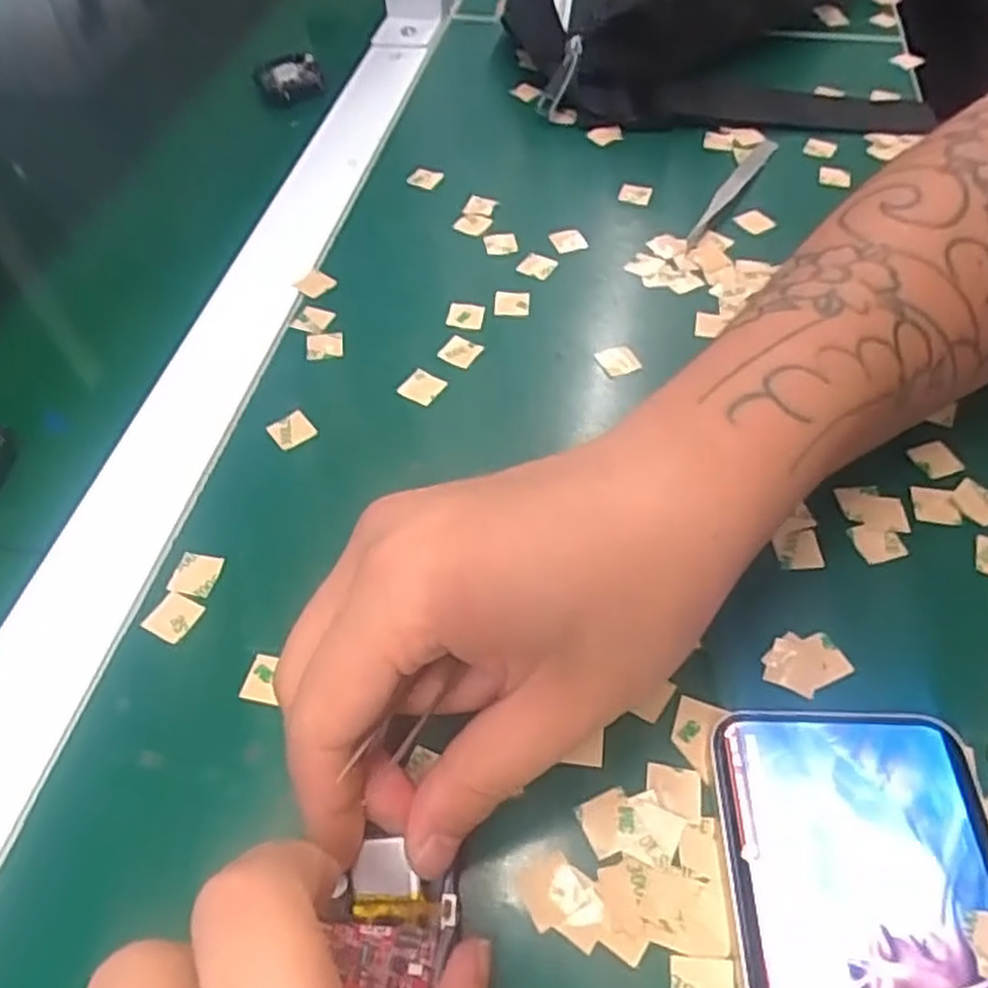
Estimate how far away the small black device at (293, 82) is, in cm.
49.8
